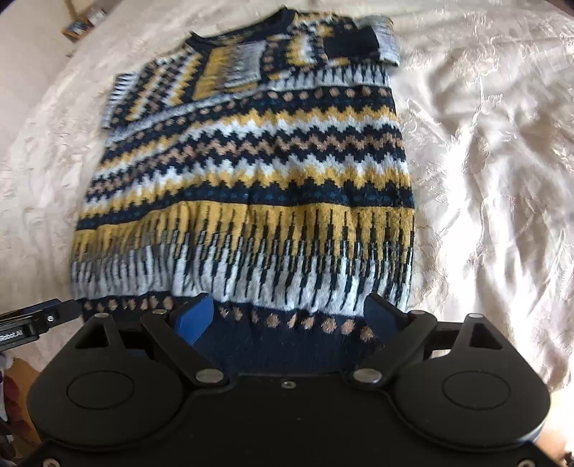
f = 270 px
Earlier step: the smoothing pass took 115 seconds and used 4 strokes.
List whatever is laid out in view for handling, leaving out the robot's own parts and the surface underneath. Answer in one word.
Garment

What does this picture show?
A garment patterned in navy, mustard and pale grey lies on a rumpled white sheet, with a black gripper with blue pads at the bottom edge.

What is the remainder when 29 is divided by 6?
The remainder is 5.

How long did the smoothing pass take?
The smoothing pass took 115 seconds.

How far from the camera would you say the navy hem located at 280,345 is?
Roughly 8.7 inches

